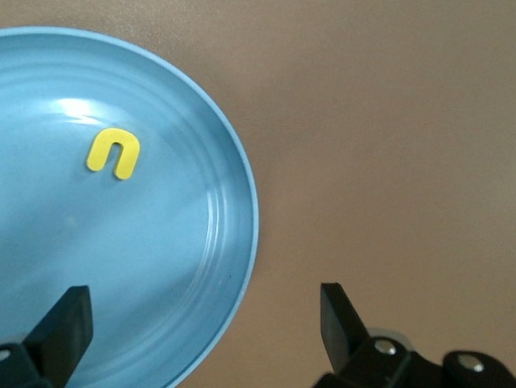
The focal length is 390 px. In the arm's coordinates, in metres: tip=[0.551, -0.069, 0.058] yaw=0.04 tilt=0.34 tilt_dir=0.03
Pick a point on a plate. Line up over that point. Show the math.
Plate: at (209, 236)
Going straight down, the gripper lands at: (178, 244)
Gap right in the image ≈ 0.017 m
Gap up in the image ≈ 0.003 m
Image right, in the arm's axes = (cos(yaw), sin(yaw)) = (cos(0.04), sin(0.04)) = (0.999, 0.040)
Image up, in the arm's axes = (-sin(yaw), cos(yaw)) = (-0.040, 0.999)
Move = gap right × image right + gap up × image up = 0.017 × (0.999, 0.040) + 0.003 × (-0.040, 0.999) = (0.017, 0.004) m
New position = tip + move = (0.551, -0.069) + (0.017, 0.004) = (0.568, -0.065) m
Distance to move = √(0.017² + 0.004²) = 0.017 m
Lined up to begin with (within 0.02 m)? 0.017 < 0.02, so yes
